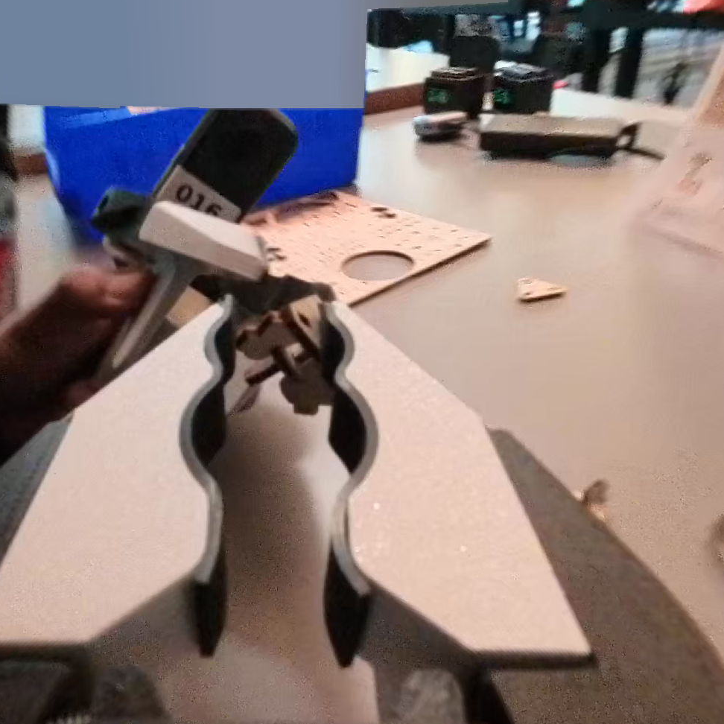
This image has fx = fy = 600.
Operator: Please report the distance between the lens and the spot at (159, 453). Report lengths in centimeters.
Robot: Roughly 8.5 centimeters
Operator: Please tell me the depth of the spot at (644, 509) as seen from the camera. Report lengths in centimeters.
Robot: Roughly 24.9 centimeters
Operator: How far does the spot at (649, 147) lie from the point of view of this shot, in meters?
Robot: Roughly 0.650 meters
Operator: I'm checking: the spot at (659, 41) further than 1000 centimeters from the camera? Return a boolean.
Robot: False
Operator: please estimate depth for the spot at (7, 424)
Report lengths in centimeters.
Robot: Roughly 23.5 centimeters
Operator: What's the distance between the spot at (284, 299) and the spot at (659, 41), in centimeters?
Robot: Roughly 564.4 centimeters
